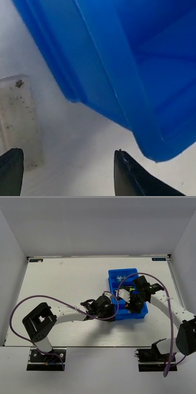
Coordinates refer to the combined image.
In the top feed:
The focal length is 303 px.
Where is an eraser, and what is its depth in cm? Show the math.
Position in the image: (16, 119)
Edges: (7, 77), (31, 170)
Apparent size = √((31 - 7)² + (170 - 77)²) = 96 px
Real size ≈ 5.5 cm
Depth = focal length · real size / apparent size = 303 · 5.5 / 96 = 17.4 cm
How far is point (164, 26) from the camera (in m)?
0.196
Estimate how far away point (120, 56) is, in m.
0.094
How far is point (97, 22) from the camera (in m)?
0.088
